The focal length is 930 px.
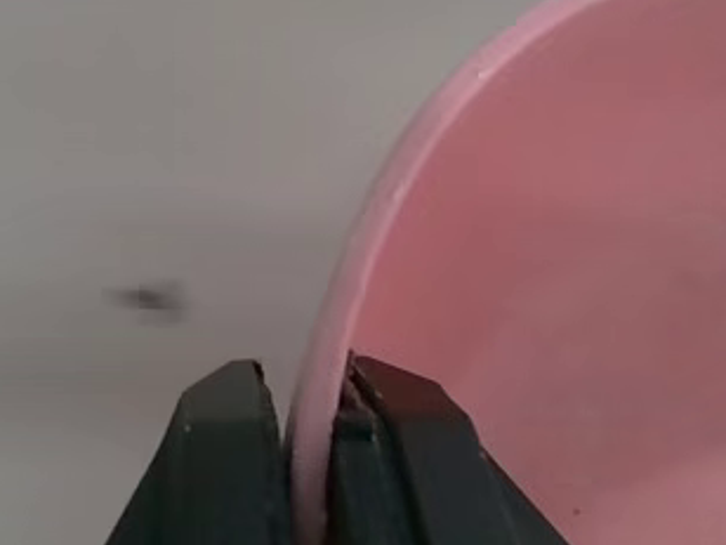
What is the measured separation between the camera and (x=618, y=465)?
0.14 meters

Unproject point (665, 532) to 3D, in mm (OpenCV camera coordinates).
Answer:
(44, 38, 144)

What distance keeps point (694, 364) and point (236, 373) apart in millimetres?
87

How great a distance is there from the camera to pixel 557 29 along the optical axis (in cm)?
8.8

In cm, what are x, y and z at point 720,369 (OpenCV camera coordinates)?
(5.2, 1.4, 14.6)

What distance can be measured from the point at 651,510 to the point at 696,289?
33 mm

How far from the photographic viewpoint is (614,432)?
141mm

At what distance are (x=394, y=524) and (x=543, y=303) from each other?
7.0 cm

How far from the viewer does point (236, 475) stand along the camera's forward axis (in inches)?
2.73

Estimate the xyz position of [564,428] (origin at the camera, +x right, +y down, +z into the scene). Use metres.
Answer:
(0.028, 0.022, 0.138)

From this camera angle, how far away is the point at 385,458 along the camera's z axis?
7.2 centimetres

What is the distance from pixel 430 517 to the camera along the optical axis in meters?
0.07

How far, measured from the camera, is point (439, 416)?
0.250 ft

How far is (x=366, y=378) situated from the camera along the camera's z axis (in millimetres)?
80

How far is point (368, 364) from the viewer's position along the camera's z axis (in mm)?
83
